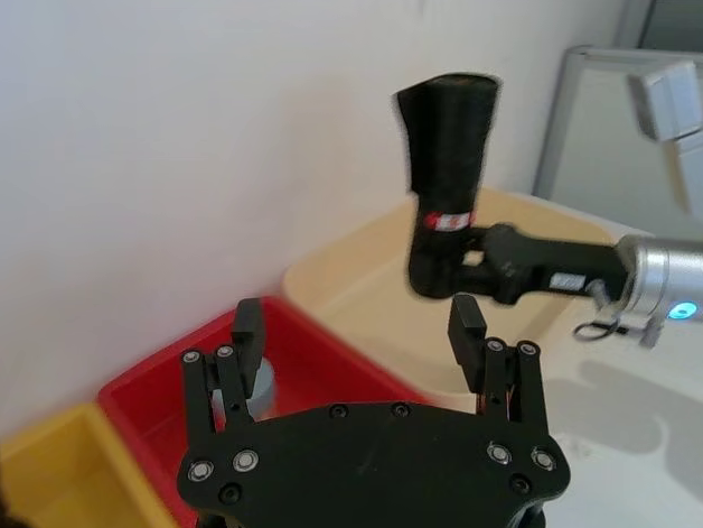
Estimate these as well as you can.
- Distance of the spot at pixel [310, 298] from the lens, in inches?
- 20.5 in
- What is the depth value of the spot at pixel [664, 433], in inches?
- 16.1 in
- What distance is the spot at pixel [136, 415] from the camera at, in inches?
- 15.0 in
- Tell me the distance between the camera and the spot at pixel [132, 280]. [inches]
- 14.0 in
